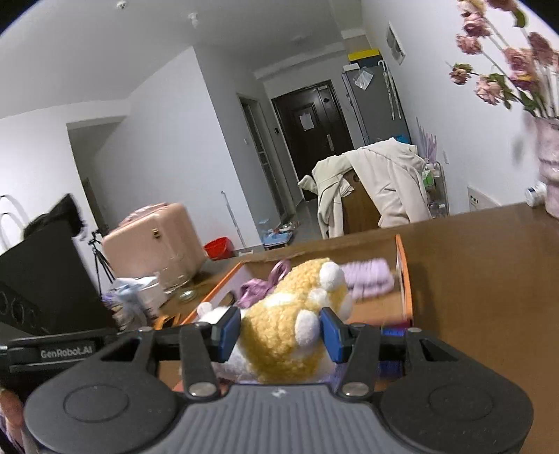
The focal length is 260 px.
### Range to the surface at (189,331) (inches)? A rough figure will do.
Approximately 4 inches

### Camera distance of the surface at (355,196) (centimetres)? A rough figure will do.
Approximately 114 centimetres

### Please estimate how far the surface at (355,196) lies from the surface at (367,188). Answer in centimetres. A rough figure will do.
Approximately 7 centimetres

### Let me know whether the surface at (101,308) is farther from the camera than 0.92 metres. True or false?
False

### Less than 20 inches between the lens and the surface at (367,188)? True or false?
False

